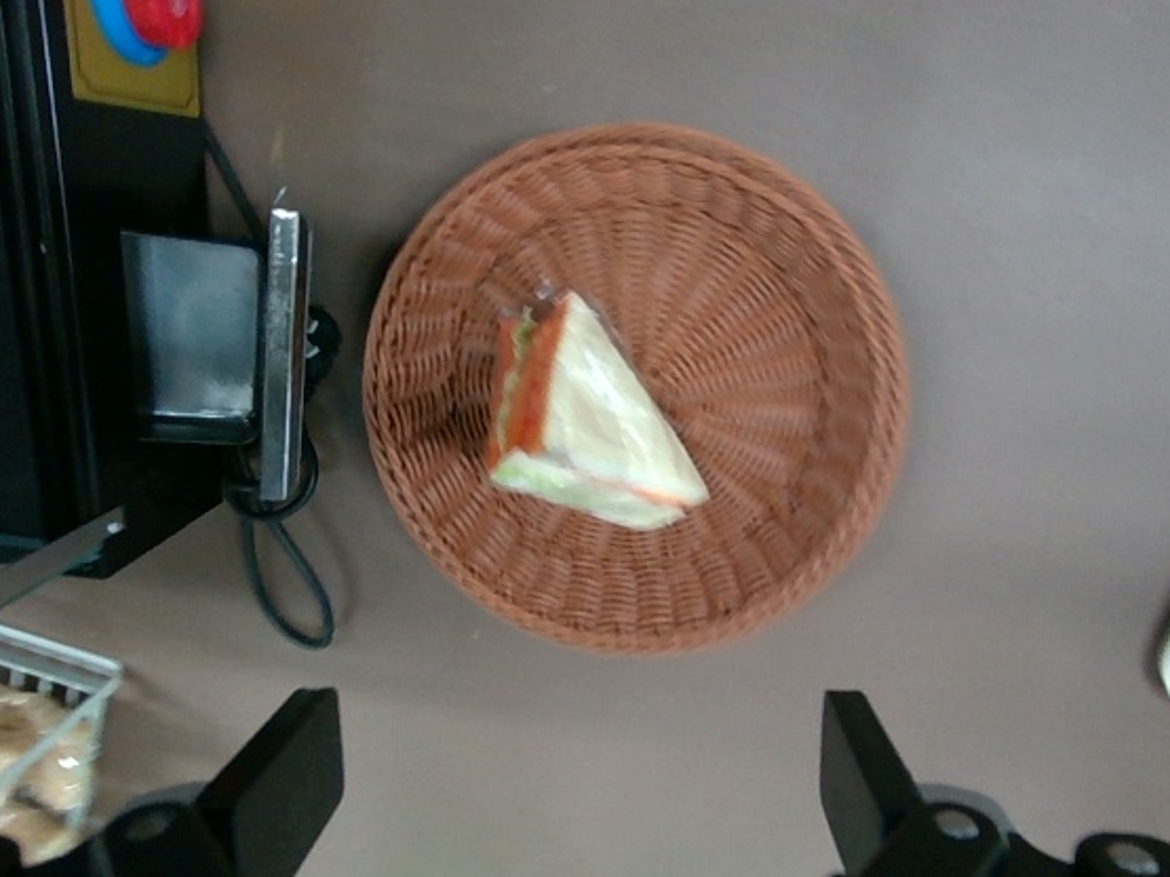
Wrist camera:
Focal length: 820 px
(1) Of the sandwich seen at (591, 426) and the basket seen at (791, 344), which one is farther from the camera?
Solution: The basket
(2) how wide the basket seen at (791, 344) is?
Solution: 291 millimetres
